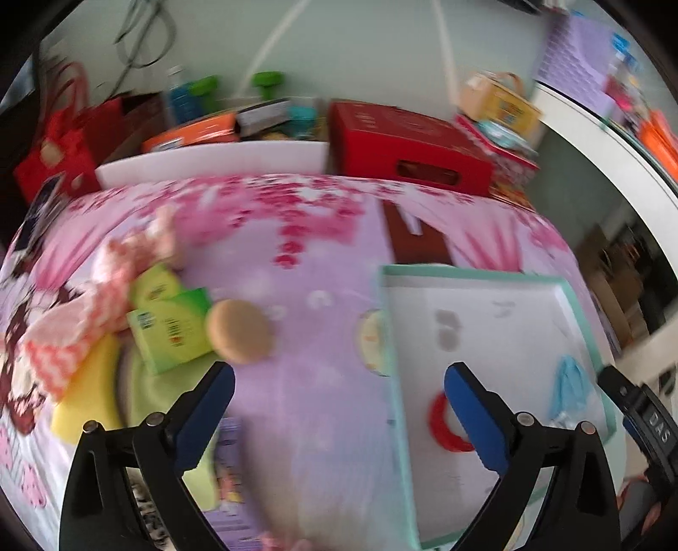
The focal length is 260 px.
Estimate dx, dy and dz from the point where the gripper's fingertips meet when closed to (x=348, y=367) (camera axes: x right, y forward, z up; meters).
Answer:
(0.009, 0.069, -0.025)

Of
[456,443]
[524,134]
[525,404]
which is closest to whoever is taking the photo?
[456,443]

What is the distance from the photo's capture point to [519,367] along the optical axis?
0.700ft

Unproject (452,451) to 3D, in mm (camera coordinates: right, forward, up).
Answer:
(91, 163, -126)

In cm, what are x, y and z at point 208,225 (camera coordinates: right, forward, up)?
(-14.6, 26.2, 7.4)

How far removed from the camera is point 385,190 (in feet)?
1.138

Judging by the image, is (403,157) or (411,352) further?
(403,157)

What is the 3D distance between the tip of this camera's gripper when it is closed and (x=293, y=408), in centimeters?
7.3

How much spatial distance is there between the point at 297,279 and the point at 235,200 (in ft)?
0.473

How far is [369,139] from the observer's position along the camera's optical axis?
38.6cm

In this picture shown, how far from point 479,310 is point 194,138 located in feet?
1.495

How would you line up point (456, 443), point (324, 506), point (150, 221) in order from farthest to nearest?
point (150, 221) → point (456, 443) → point (324, 506)

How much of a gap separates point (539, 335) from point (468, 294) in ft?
0.364

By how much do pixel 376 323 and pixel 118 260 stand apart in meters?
0.232

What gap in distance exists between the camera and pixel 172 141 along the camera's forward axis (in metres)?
0.318

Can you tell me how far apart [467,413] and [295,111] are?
0.605m

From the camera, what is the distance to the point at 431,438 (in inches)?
6.72

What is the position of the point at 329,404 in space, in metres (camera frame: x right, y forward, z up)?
(-0.006, 0.180, -0.083)

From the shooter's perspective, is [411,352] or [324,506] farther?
[411,352]

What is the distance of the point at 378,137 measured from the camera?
15.20 inches

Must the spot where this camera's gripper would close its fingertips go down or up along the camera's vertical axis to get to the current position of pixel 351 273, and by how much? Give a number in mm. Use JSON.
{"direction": "up", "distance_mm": 53}

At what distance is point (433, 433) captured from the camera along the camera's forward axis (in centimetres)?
17.1

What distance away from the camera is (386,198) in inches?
13.17

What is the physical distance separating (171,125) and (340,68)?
0.444 meters

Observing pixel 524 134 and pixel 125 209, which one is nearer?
pixel 125 209

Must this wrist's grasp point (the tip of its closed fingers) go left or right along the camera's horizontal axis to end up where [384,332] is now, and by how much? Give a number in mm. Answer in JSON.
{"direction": "right", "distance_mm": 37}

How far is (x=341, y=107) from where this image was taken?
0.455m
